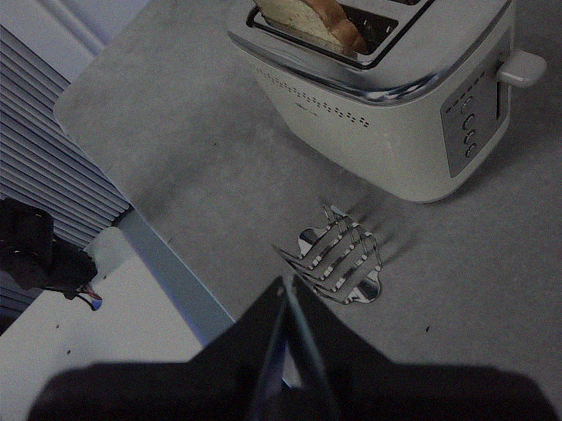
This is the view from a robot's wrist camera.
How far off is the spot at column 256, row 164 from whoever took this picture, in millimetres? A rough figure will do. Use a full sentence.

From the viewpoint of this photo, the spot at column 256, row 164 is 536 mm away.

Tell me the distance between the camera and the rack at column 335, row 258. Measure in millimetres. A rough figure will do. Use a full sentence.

The rack at column 335, row 258 is at a depth of 430 mm.

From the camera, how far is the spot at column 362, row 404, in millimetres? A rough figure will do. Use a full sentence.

From where the picture was taken, the spot at column 362, row 404 is about 53 mm away.

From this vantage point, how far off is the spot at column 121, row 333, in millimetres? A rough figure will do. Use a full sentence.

The depth of the spot at column 121, row 333 is 509 mm.

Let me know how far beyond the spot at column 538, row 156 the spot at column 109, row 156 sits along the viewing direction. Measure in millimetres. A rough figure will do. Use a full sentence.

The distance from the camera to the spot at column 109, row 156 exceeds that to the spot at column 538, row 156 by 292 mm.

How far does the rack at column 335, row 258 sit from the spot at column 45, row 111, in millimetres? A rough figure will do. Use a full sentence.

A string stretched from the spot at column 45, row 111 to the rack at column 335, row 258 would measure 1144 mm.

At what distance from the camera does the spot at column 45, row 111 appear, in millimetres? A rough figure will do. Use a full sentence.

From the viewpoint of this photo, the spot at column 45, row 111 is 1194 mm away.

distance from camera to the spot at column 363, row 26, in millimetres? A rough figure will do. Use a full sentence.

The spot at column 363, row 26 sits 329 mm from the camera.

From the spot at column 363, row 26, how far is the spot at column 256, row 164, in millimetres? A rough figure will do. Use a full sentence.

Measured in 3D, the distance from the spot at column 363, row 26 to the spot at column 256, row 164 is 249 mm.

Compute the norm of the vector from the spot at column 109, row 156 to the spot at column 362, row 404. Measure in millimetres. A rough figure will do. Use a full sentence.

The estimated distance from the spot at column 362, row 404 to the spot at column 109, row 156 is 713 mm.

